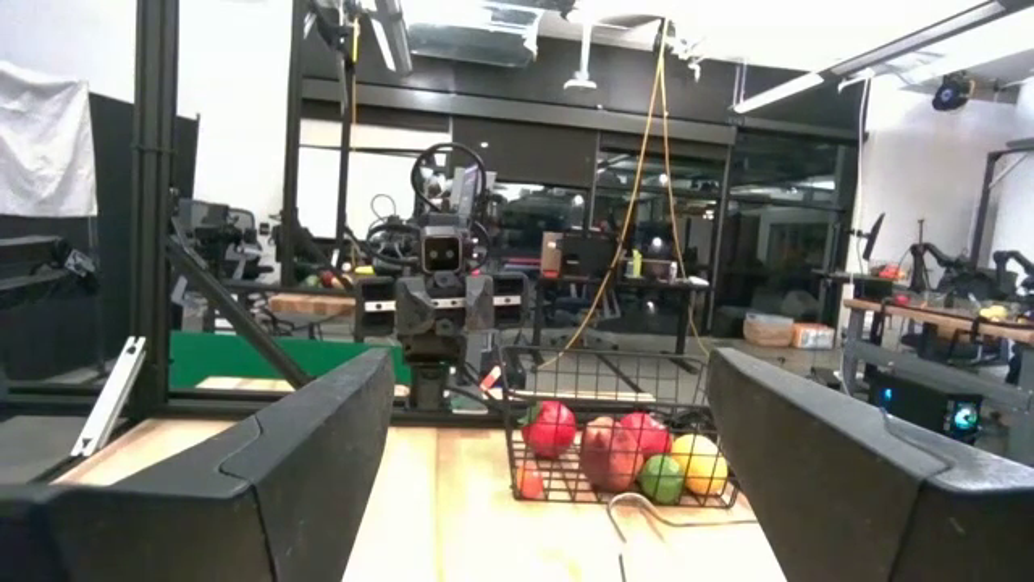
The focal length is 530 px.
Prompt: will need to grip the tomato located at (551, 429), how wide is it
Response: approx. 6.7cm

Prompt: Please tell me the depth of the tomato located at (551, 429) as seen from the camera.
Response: approx. 64.1cm

